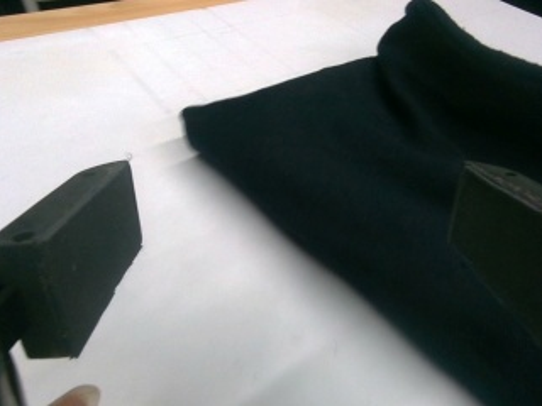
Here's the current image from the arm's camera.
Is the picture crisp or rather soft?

Rather soft and a bit blurry

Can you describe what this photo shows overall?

A piece of dark fabric lies on a white surface, with one corner pointing toward the left and a raised fold near the top right. Two dark gripper jaws show at the left and right sides, and a strip of light wood colour runs along the top left.

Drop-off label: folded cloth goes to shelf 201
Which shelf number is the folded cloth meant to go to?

The folded cloth goes to shelf 201.

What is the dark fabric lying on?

A white surface

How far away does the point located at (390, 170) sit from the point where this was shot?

21.5 cm

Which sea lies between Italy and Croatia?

The Adriatic Sea

